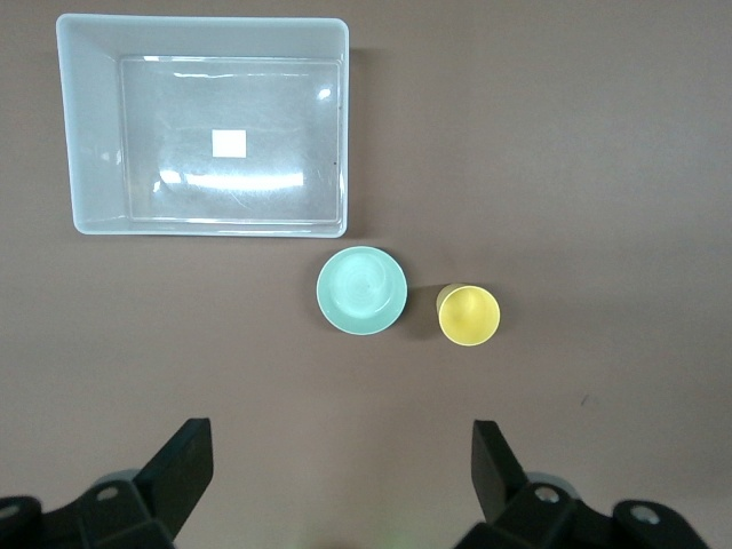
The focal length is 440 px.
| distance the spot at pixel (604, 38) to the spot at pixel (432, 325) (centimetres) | 44.7 |
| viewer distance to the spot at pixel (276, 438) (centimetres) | 66.6 |
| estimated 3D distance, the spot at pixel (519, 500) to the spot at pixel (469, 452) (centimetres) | 62.0 |
